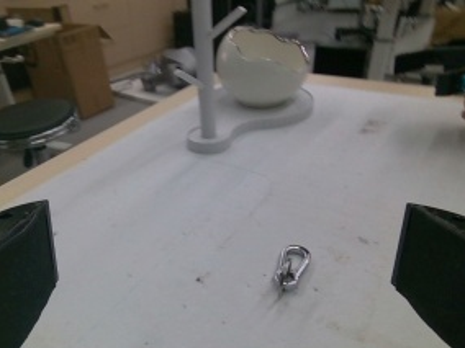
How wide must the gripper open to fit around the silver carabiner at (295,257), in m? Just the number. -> 0.020
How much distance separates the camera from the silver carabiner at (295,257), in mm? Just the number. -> 292
